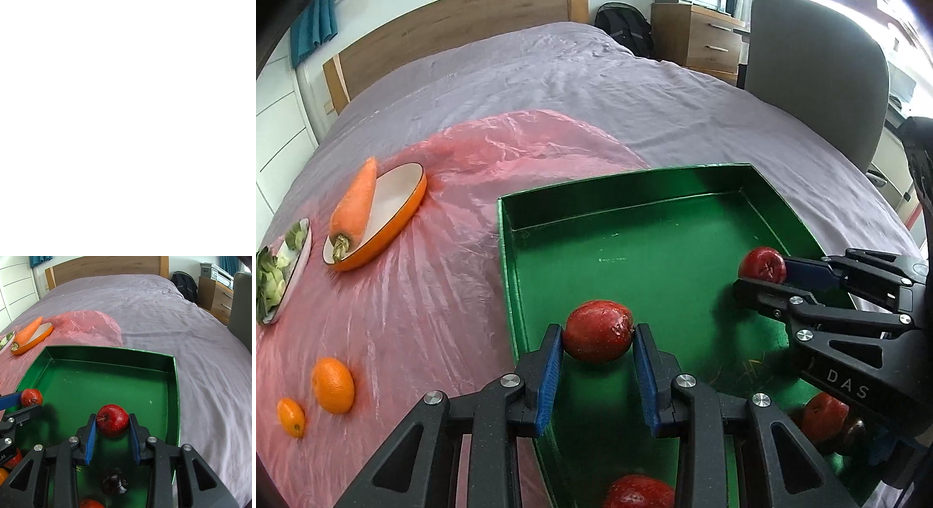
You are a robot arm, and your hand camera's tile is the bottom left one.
Query: Checking: how far is the purple cover at pixel 154,314 from my camera right now?
Result: 348 mm
Query: Checking: how far is the dark fruit at pixel 115,484 from my camera right now?
Result: 75 mm
Query: Checking: how far is the point at 120,345 from my camera right now?
Result: 215 mm
Query: Checking: how far is the point at 139,325 from my camera right now?
Result: 286 mm
Query: Checking: how far is the point at 53,291 from my camera right now?
Result: 831 mm
Query: Checking: how far is the point at 159,414 from my camera right now?
Result: 140 mm
Query: Tell me the distance from the viewpoint to the point at 113,289.
Result: 663 mm
